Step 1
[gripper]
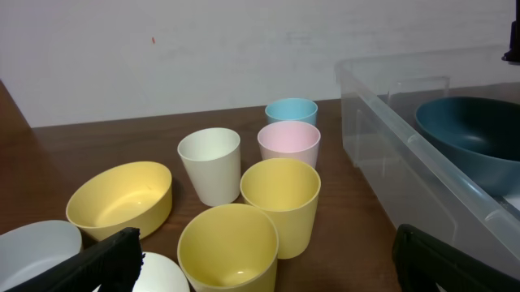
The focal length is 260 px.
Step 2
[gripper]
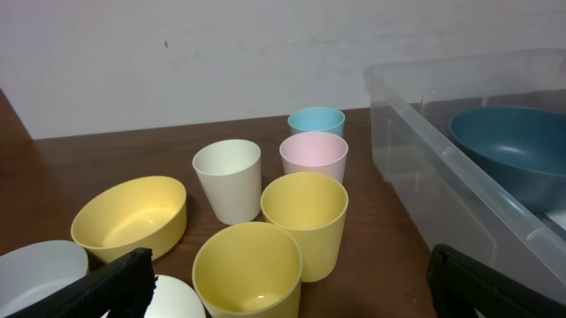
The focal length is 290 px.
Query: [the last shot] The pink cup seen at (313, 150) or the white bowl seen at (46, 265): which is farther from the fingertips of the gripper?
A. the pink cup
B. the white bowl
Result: B. the white bowl
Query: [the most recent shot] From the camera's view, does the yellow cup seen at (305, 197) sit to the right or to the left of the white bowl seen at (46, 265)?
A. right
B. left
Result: A. right
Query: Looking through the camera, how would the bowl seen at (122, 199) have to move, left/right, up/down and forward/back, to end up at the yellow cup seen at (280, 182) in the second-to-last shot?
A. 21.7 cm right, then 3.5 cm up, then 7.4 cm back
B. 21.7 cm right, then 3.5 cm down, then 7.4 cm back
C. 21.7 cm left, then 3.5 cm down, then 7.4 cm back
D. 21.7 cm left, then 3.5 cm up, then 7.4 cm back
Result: A. 21.7 cm right, then 3.5 cm up, then 7.4 cm back
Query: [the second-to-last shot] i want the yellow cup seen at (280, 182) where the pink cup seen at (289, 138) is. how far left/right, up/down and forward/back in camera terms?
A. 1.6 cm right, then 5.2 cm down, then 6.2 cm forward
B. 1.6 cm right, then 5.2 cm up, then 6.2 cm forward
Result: B. 1.6 cm right, then 5.2 cm up, then 6.2 cm forward
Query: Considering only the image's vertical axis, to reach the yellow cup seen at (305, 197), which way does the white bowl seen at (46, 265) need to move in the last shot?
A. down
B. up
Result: B. up
